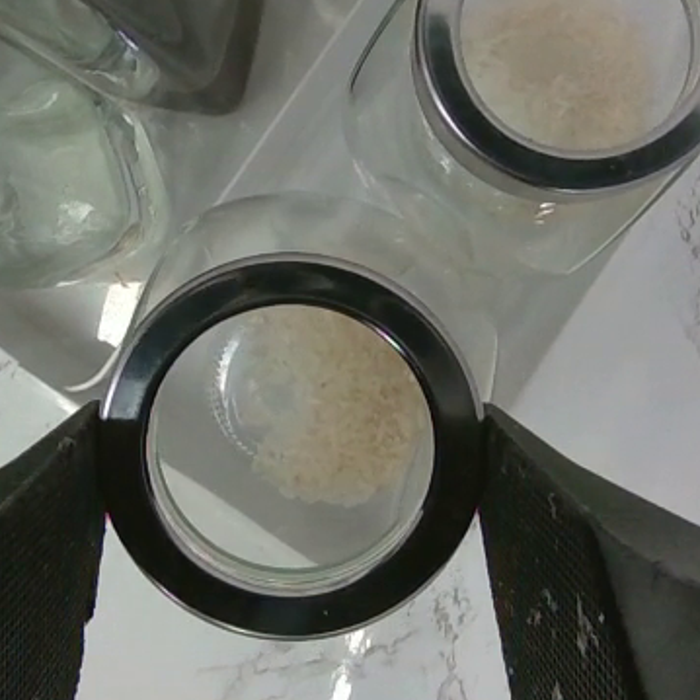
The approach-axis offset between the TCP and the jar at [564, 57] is 14.8 cm.
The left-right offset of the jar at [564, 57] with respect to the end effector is 9.0 cm right.
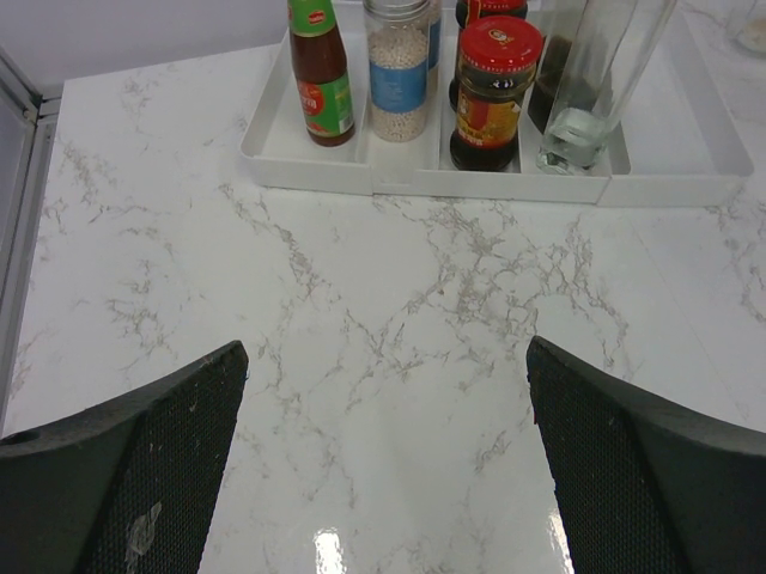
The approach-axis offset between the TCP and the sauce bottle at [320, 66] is 35.0 cm.
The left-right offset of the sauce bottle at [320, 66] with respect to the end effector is 6.2 cm left.
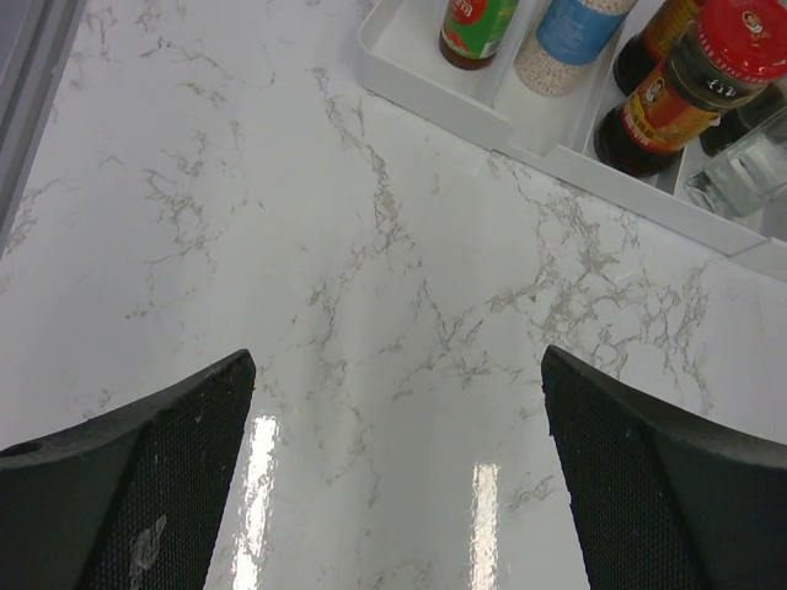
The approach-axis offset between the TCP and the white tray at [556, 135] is 29.0 cm.
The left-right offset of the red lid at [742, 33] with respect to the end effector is 20.7 cm right.
